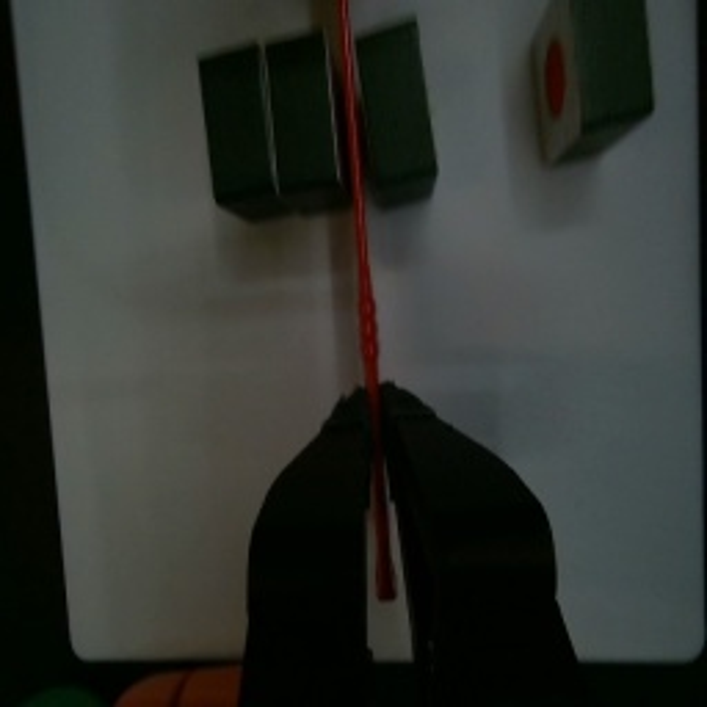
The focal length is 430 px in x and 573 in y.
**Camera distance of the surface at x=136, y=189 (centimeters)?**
16.9 cm, roughly.

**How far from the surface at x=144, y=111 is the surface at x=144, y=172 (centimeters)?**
About 1.7 cm, straight-line.

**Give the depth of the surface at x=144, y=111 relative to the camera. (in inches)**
Close to 6.6 in.

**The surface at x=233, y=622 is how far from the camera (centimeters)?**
Looks like 17.9 cm.

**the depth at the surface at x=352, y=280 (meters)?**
Somewhere near 0.163 m.

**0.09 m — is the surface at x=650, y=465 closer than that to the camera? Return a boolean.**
false

